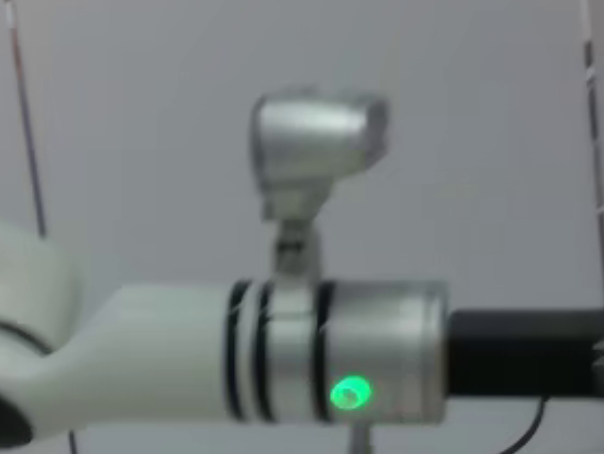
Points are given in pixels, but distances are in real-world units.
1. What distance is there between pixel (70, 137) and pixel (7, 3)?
~3.6 inches
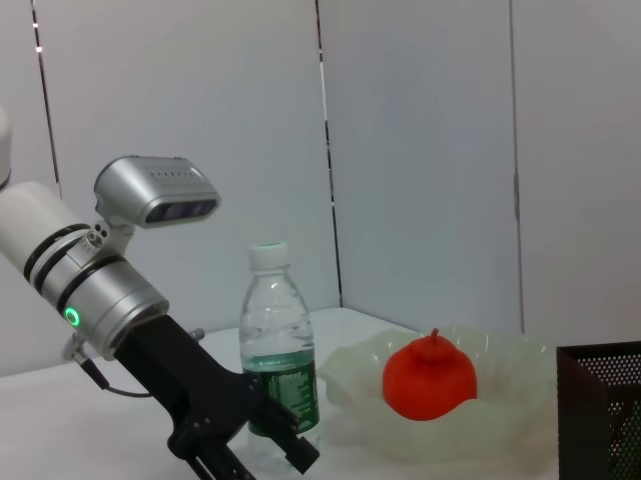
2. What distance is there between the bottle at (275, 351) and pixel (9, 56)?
~21.9 inches
